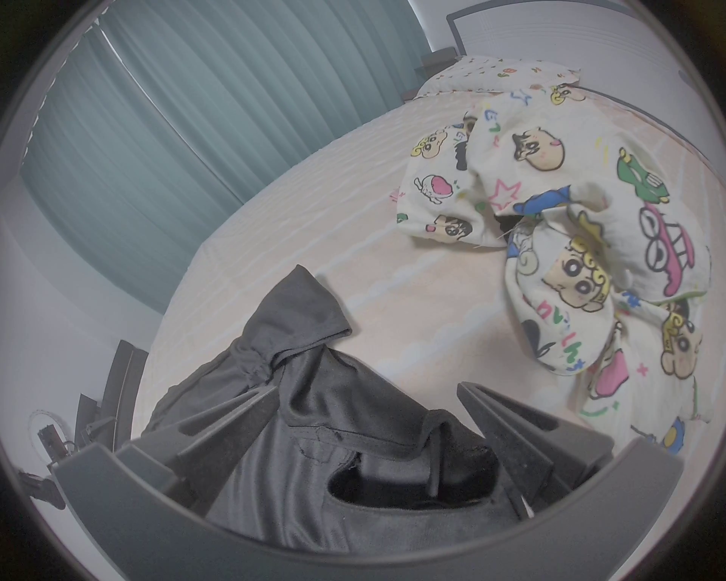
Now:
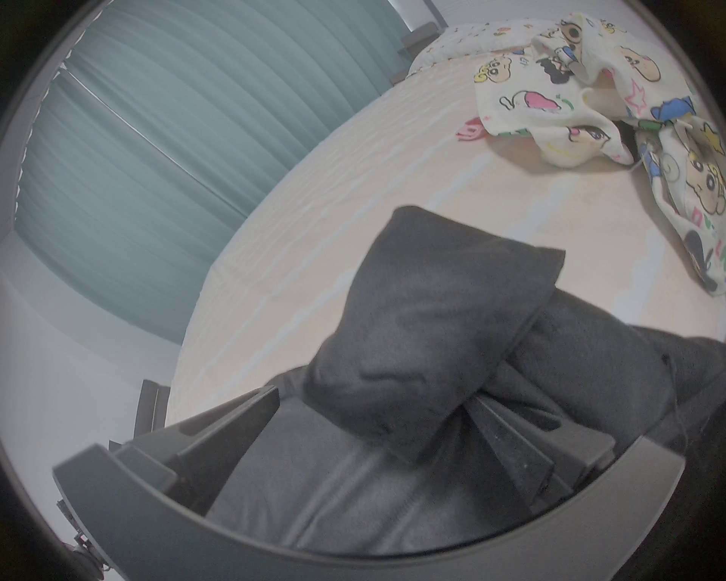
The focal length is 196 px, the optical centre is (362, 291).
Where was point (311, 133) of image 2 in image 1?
[316, 134]
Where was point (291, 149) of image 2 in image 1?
[295, 147]
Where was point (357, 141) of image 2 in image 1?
[340, 166]
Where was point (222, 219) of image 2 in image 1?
[218, 202]
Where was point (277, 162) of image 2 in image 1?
[280, 157]
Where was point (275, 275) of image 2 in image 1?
[249, 275]
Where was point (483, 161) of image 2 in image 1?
[393, 226]
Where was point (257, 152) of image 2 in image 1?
[262, 144]
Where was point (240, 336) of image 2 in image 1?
[217, 317]
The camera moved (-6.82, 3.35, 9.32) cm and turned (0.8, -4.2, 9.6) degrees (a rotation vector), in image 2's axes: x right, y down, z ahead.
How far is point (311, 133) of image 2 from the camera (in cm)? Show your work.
Match in image 1: (316, 134)
Lens distortion: too large to triangulate
Depth ≈ 97.4 cm
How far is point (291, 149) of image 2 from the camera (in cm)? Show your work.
Match in image 1: (295, 147)
Lens distortion: too large to triangulate
Depth ≈ 100.0 cm
